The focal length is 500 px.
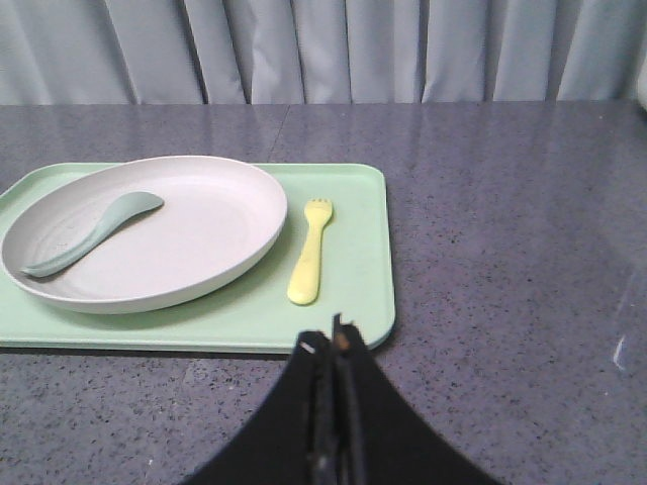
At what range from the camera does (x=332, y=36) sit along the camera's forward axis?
0.69 metres

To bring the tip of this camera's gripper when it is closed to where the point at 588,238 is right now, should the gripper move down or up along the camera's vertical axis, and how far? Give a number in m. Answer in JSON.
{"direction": "up", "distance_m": 0.025}

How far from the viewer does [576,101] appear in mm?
704

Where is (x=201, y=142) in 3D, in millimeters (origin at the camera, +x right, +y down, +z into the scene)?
(-148, -109, 621)

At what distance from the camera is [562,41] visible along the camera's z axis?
677 mm

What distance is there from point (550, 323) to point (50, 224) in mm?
412

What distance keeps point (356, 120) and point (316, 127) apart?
5.7cm

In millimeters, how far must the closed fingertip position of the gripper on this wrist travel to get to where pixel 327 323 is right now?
227

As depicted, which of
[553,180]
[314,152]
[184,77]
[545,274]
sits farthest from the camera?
[184,77]

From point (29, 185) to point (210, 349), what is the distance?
33.7cm

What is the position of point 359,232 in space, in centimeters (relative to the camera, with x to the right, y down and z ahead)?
(3.4, 0.2, 43.6)

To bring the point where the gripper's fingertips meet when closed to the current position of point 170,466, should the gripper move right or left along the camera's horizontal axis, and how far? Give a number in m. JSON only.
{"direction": "left", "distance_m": 0.080}

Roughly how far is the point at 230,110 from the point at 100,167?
0.751 feet

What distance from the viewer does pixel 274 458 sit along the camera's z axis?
0.07 meters

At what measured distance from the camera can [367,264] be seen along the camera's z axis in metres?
0.40

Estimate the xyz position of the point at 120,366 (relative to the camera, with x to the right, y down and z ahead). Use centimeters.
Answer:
(-12.7, 8.6, 31.9)

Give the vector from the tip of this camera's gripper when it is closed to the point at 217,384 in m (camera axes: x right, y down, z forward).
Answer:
(-0.065, 0.061, 0.187)

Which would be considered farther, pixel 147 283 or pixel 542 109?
pixel 542 109

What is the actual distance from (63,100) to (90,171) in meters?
0.30

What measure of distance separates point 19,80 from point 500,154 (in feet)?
2.31

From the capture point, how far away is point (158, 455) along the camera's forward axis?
10.45 inches

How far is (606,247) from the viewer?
0.41 metres

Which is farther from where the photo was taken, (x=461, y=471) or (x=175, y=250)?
(x=175, y=250)

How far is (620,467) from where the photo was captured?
251 millimetres

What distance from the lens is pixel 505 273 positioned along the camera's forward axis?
38.4cm

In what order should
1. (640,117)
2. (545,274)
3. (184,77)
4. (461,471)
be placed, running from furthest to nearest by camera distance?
1. (184,77)
2. (640,117)
3. (545,274)
4. (461,471)

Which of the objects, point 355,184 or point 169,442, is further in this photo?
point 355,184
